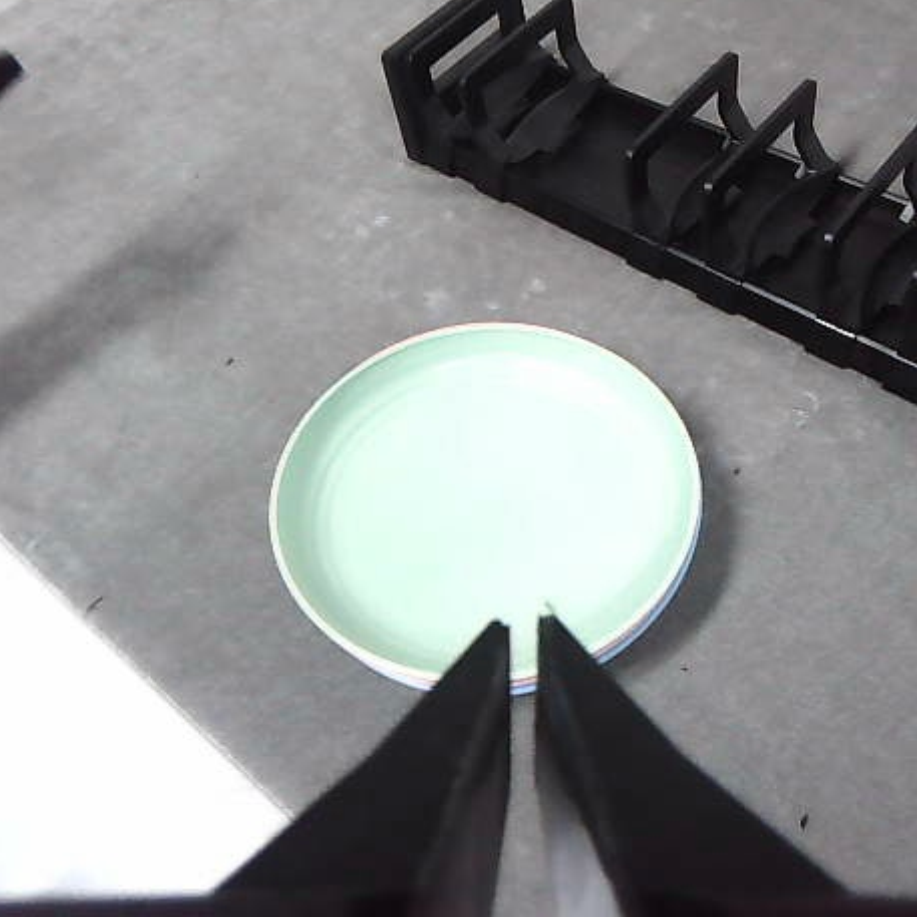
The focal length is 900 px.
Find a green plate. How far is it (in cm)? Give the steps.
Location: (488, 474)
Endpoints: (272, 497), (699, 515)
Size in pixels = sqrt((699 - 272)^2 + (515 - 497)^2) = 427 px
Physical size ≈ 20.2 cm
Depth = focal length * physical size / size in pixels = 900 * 20.2 / 427 = 42.6 cm
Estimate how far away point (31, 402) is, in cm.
54.0
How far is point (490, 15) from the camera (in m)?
0.598
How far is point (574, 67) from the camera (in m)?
0.603
